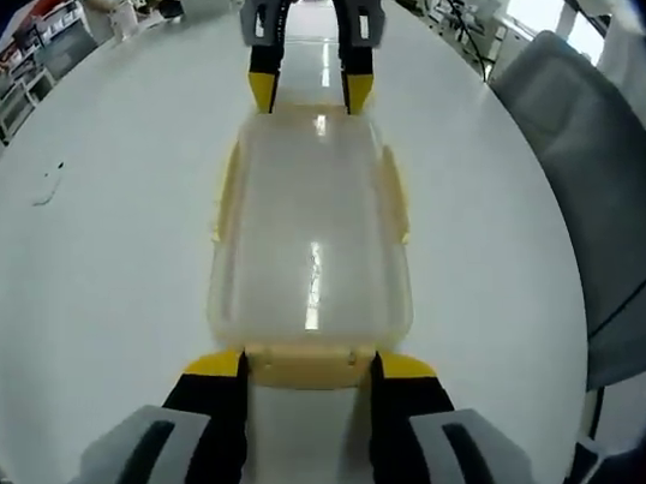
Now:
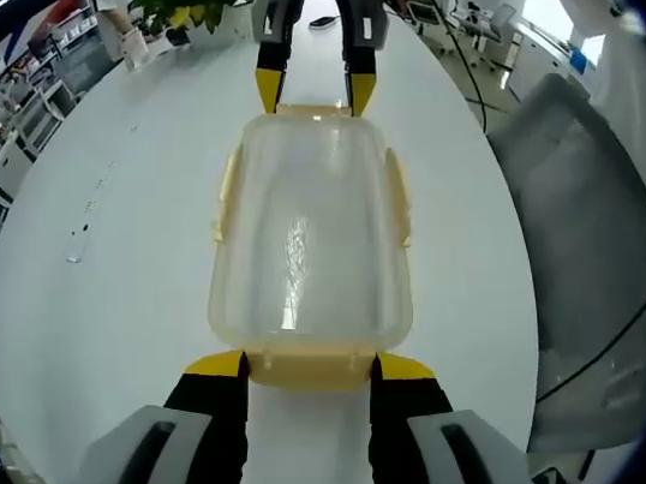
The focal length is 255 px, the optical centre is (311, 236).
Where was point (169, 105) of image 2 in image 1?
[165, 56]
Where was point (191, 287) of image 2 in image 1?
[193, 200]
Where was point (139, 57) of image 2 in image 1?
[129, 29]
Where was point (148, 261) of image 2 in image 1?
[136, 183]
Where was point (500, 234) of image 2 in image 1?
[523, 159]
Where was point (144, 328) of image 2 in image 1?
[124, 263]
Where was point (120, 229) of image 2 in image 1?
[104, 161]
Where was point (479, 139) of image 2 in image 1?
[485, 87]
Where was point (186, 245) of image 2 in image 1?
[188, 158]
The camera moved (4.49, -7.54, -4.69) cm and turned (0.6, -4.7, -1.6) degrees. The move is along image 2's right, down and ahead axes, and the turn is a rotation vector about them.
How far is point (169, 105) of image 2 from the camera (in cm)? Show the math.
Match in image 1: (165, 56)
Lens distortion: too large to triangulate
Depth ≈ 38.7 cm
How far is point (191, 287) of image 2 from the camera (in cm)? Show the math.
Match in image 1: (193, 200)
Lens distortion: too large to triangulate
Depth ≈ 22.3 cm
